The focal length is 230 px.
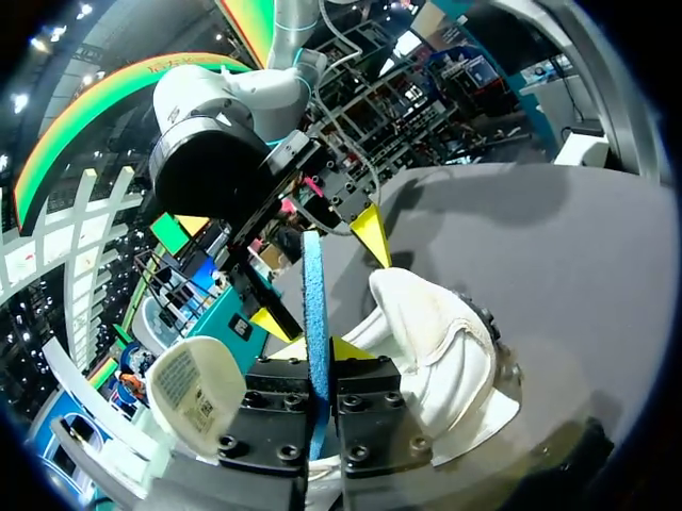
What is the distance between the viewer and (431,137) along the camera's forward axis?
6.882ft

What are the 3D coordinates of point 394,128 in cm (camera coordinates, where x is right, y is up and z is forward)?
(64.2, 131.4, 202.1)

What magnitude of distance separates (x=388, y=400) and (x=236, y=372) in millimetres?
111

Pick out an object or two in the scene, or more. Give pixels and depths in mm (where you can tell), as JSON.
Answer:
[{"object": "shoe", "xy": [437, 341], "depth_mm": 77}, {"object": "insole", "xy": [315, 287]}]

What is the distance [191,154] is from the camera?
103 millimetres

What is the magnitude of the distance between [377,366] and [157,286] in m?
2.736

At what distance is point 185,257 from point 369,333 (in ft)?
26.996

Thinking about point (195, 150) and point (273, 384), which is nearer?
point (273, 384)

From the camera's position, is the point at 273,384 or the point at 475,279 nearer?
the point at 273,384

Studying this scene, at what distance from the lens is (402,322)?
0.284 ft

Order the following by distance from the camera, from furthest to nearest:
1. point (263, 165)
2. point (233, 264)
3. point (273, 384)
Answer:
point (233, 264), point (263, 165), point (273, 384)

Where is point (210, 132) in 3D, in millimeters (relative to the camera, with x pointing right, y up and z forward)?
(-70, 70, 102)

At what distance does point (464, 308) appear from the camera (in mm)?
87

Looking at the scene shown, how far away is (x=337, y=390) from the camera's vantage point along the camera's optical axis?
7.1cm

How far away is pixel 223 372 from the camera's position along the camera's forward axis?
0.395 feet

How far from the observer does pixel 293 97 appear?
252 mm

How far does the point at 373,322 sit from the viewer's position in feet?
0.425

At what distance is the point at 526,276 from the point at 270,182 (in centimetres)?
22.6
